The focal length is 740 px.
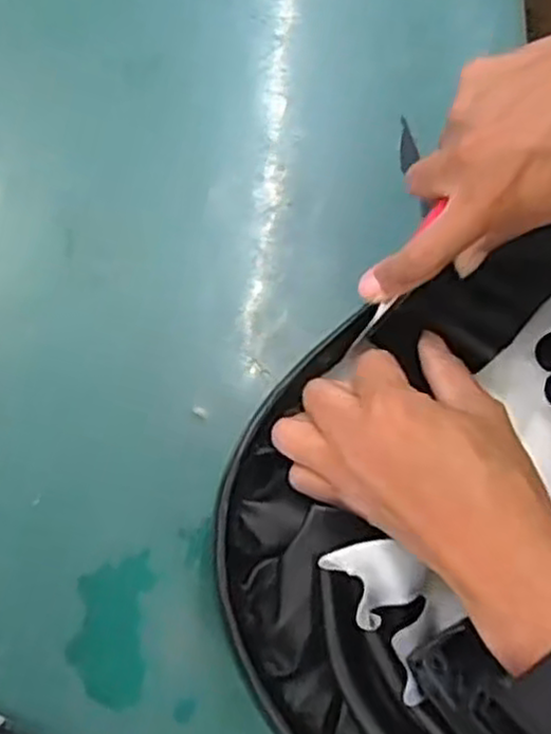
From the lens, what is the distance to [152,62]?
48.1cm

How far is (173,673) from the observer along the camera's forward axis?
0.41m

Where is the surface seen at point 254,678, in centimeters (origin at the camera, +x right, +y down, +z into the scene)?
(-1.2, 13.3, 35.9)

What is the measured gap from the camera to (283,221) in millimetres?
469

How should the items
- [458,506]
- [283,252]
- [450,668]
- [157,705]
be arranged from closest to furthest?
[458,506]
[450,668]
[157,705]
[283,252]

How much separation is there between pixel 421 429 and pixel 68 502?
207mm

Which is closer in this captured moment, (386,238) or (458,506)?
(458,506)

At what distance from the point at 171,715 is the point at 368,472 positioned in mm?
176

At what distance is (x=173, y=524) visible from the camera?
0.43 meters

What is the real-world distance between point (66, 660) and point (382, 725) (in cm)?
16.4

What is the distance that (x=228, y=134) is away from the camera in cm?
48.0

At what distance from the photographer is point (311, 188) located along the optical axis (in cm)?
47.5

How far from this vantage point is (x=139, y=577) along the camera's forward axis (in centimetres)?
42.2

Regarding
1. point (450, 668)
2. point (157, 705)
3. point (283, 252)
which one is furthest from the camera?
point (283, 252)

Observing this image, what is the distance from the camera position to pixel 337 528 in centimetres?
34.9

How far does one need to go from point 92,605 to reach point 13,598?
0.04 meters

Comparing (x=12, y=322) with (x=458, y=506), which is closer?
(x=458, y=506)

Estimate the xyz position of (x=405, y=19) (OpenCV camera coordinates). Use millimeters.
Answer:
(95, -254, 515)

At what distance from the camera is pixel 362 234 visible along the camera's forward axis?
46.9 centimetres

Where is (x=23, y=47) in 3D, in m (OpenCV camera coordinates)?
(-0.177, -0.225, 0.475)

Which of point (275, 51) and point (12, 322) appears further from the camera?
point (275, 51)

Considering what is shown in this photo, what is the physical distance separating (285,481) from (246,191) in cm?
19.6

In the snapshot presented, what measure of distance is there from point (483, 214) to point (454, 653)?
0.18 metres
